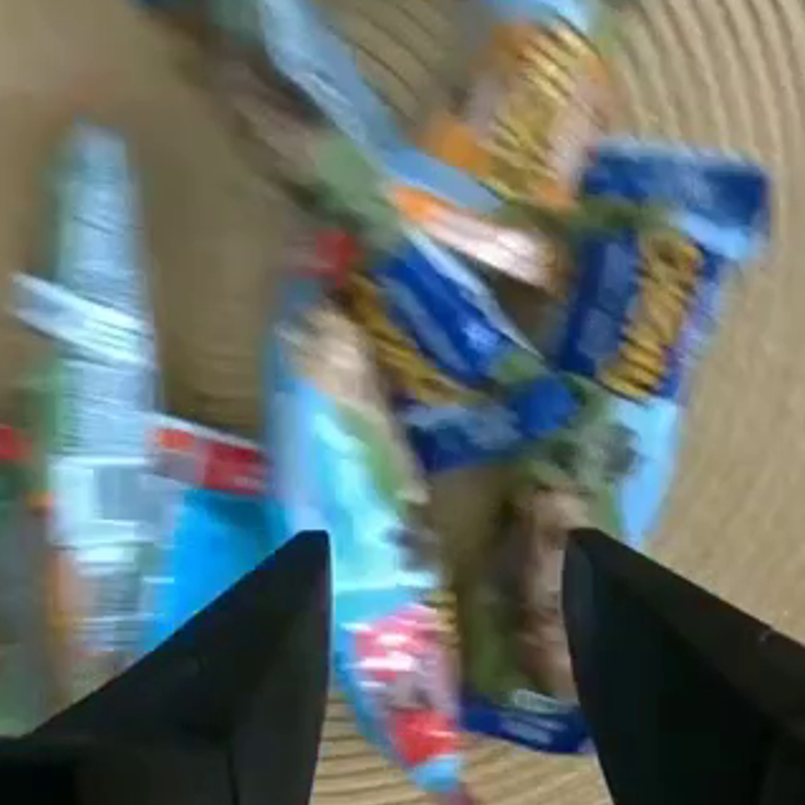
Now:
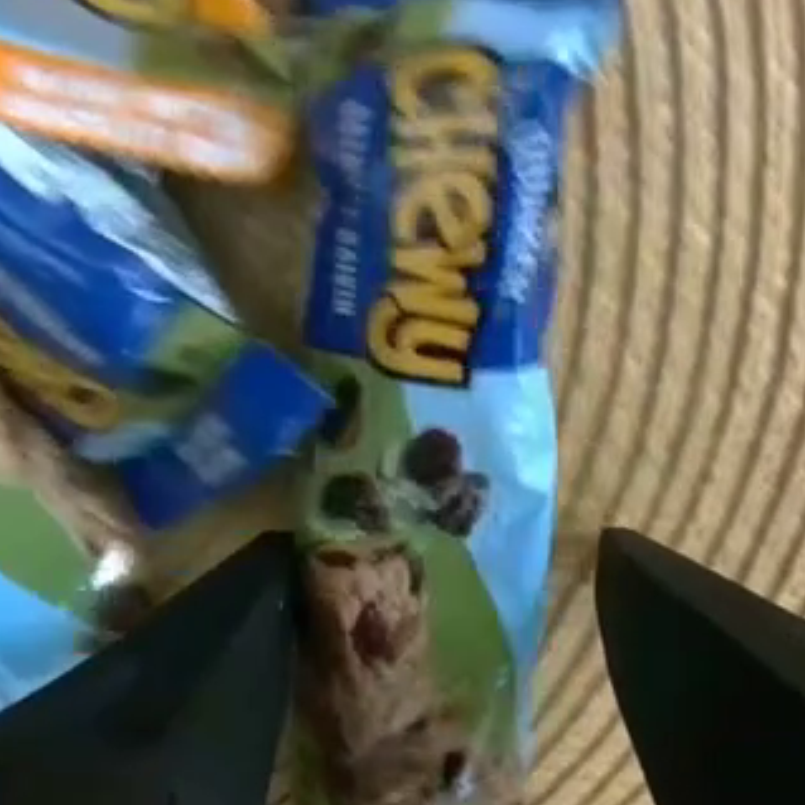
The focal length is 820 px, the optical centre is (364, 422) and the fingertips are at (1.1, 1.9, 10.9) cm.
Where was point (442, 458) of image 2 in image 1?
[624, 440]
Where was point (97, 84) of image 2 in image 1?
[475, 224]
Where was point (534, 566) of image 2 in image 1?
[650, 510]
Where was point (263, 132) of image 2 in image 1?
[548, 258]
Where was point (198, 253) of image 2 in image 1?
[507, 317]
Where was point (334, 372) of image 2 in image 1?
[576, 386]
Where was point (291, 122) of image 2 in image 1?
[565, 255]
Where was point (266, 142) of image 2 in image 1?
[548, 263]
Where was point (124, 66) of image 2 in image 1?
[489, 216]
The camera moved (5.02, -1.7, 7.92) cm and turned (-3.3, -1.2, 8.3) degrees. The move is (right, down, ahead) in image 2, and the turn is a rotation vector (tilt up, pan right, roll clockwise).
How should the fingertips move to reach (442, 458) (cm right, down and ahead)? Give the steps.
In image 1: (624, 440)
Lens distortion: small
Corrected for the turn = (624, 440) rotated by (3.3, 1.2, -8.3) degrees = (640, 354)
Disparity in x = 640 − 442 = 198 px
Pixels from centre = 640 − 364 = 276 px
Depth = (focal length × move right − pixels from centre × move ahead) / disparity = (820 × 5.02 − 276 × 7.92) / 198 = (4116.4 − 2185.92) / 198 = 1930.48 / 198 = 9.7 cm
Right of the camera = (x − centre x) × depth / focal length = (442 − 364) × 9.7 / 820 = 0.9 cm
Down from the camera = (y − centre y) × depth / focal length = (458 − 422) × 9.7 / 820 = 0.4 cm
Offset = (right, down, depth) − fingertips = (0.9, 0.4, 9.7) − (1.1, 1.9, 10.9) = (-0.2, -1.5, -1.2) cm
Would the fingertips close on that exact spot? maybe
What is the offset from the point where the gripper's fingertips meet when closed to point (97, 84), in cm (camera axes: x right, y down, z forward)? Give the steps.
In image 1: (475, 224)
Lens distortion: small
Corrected for the turn = (475, 224) rotated by (3.3, 1.2, -8.3) degrees = (461, 157)
Disparity in x = 461 − 97 = 364 px
Pixels from centre = 461 − 364 = 97 px
Depth = (focal length × move right − pixels from centre × move ahead) / disparity = (820 × 5.02 − 97 × 7.92) / 364 = (4116.4 − 768.24) / 364 = 3348.16 / 364 = 9.2 cm
Right of the camera = (x − centre x) × depth / focal length = (97 − 364) × 9.2 / 820 = -3.0 cm
Down from the camera = (y − centre y) × depth / focal length = (84 − 422) × 9.2 / 820 = -3.8 cm
Offset = (right, down, depth) − fingertips = (-3.0, -3.8, 9.2) − (1.1, 1.9, 10.9) = (-4.1, -5.7, -1.7) cm
Would the fingertips close on that exact spot? no
